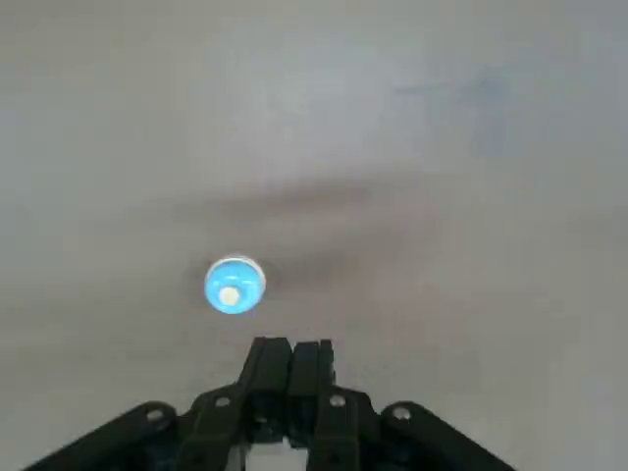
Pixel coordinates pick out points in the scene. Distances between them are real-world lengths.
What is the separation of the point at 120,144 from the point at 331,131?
0.709 feet

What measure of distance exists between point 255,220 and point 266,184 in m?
0.040

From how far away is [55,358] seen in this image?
44.6cm

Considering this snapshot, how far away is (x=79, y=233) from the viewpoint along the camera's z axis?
1.338 ft

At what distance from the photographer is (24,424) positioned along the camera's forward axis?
0.468 meters

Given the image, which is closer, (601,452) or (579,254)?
(579,254)

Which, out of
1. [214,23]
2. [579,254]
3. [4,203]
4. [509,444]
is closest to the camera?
[214,23]

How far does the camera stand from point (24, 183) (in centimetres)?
39.3

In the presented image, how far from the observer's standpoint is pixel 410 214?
1.351 ft

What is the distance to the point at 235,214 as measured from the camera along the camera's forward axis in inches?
16.02

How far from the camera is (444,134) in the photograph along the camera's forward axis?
39.1 centimetres

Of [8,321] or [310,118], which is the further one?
[8,321]

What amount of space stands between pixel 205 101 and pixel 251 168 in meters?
0.079

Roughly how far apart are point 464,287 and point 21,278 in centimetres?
50.0

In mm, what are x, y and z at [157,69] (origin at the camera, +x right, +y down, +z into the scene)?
(-156, -167, 368)

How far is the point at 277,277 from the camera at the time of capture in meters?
0.427

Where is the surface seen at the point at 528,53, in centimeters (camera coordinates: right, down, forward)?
(21.0, -18.5, 37.3)

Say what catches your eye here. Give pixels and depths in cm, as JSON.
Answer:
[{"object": "bell", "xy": [235, 287], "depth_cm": 39.3}]
